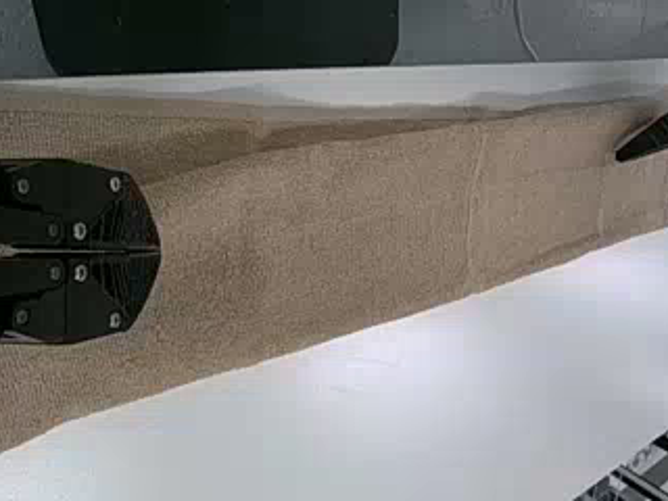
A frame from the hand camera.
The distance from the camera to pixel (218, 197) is 25.8 cm.
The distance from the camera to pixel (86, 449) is 26.8 cm.
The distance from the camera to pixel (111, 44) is 64.7 cm.
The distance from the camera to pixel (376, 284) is 34.4 cm.
